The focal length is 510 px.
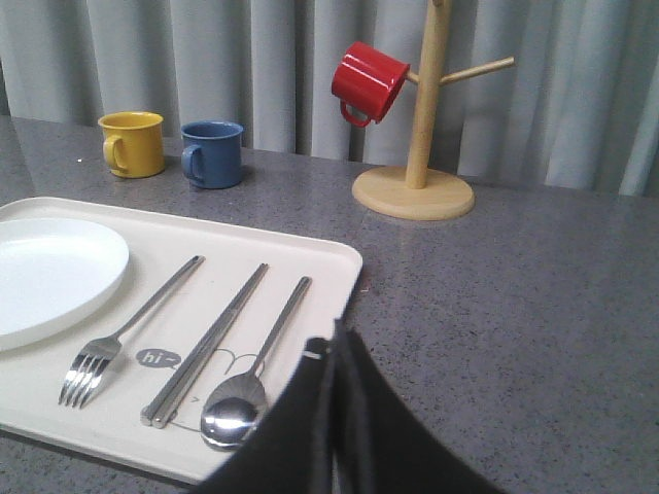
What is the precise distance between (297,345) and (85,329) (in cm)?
15.5

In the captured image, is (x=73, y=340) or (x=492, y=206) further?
(x=492, y=206)

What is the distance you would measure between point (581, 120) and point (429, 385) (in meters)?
0.46

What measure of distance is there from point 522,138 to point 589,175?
0.319ft

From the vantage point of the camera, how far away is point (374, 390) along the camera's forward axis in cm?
8.7

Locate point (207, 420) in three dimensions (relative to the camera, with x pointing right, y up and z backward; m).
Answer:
(-0.070, -0.109, -0.299)

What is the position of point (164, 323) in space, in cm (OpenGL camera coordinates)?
(-12.2, -6.7, -38.3)

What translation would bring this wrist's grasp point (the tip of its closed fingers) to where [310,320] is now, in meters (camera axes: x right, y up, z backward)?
(-0.015, -0.035, -0.277)

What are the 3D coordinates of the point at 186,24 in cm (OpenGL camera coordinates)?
(-19.8, 29.9, -72.5)

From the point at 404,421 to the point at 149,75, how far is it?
31.67 inches

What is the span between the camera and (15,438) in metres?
0.29

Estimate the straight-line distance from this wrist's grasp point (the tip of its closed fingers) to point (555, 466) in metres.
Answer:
0.23

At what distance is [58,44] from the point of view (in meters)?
0.78

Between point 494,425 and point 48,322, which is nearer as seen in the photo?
point 494,425

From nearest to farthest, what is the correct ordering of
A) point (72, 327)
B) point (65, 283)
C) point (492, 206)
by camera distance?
point (72, 327), point (65, 283), point (492, 206)

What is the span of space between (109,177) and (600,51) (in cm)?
61.0

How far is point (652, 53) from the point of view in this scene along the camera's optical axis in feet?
1.97

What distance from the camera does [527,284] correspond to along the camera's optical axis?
0.46 m

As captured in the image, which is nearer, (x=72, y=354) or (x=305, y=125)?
(x=72, y=354)

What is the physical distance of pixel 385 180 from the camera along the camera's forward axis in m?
0.64

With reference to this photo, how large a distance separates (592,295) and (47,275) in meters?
0.47

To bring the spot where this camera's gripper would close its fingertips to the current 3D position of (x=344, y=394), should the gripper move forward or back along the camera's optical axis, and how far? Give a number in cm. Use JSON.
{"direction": "back", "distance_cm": 2.8}

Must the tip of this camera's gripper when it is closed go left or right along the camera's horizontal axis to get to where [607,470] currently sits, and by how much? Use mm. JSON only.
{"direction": "right", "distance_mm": 155}

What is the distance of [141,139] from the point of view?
0.63m

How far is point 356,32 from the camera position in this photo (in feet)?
2.31

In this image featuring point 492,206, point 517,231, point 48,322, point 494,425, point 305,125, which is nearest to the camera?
point 494,425

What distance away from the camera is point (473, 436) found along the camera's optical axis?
0.30m
